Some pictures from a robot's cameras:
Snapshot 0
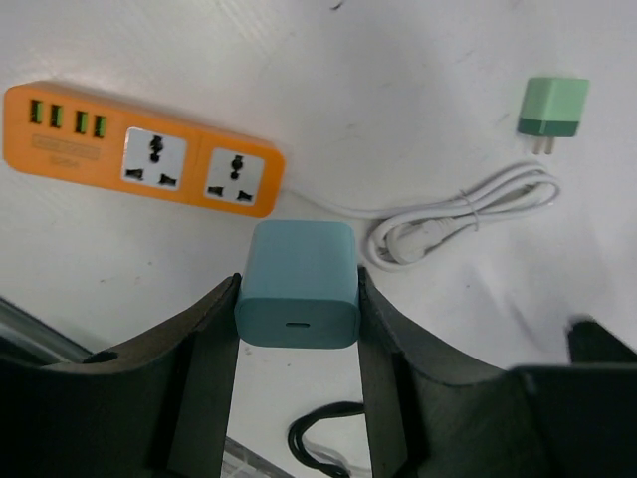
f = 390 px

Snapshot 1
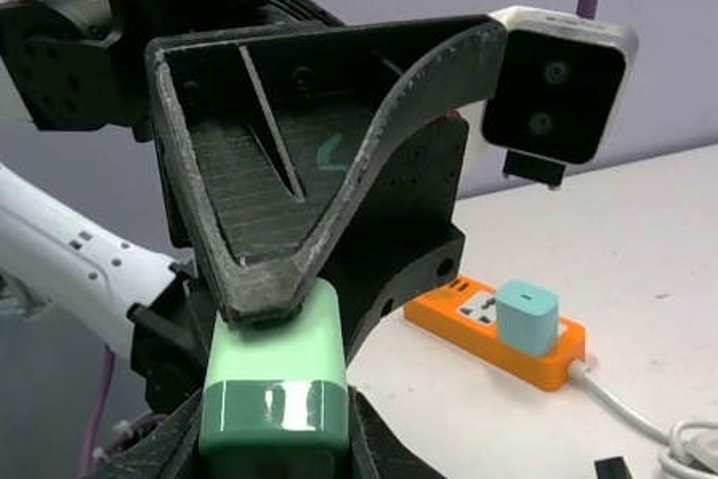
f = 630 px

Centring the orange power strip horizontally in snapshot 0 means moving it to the right.
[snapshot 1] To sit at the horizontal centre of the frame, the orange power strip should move left.
